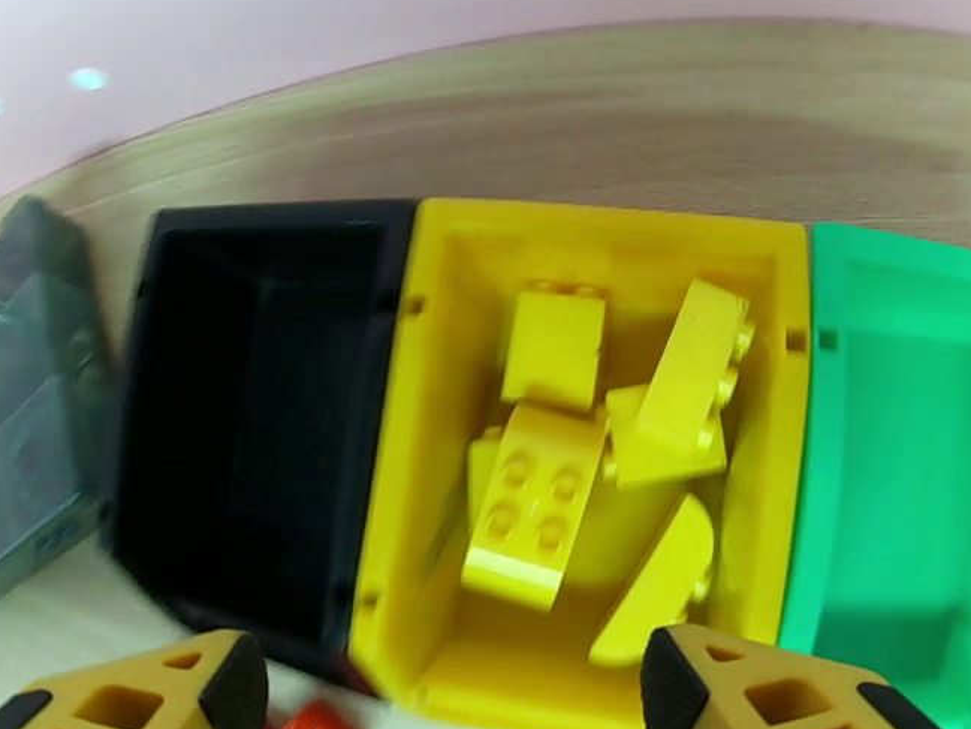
<question>To drag the yellow bin @ 455,654 across to the yellow lego @ 546,461, does it go up or down in the image?
[A] up
[B] down</question>
<answer>[A]</answer>
<question>To line up with the gripper, should the yellow lego @ 546,461 travel right or left across the picture?
[A] left
[B] right</question>
<answer>[A]</answer>
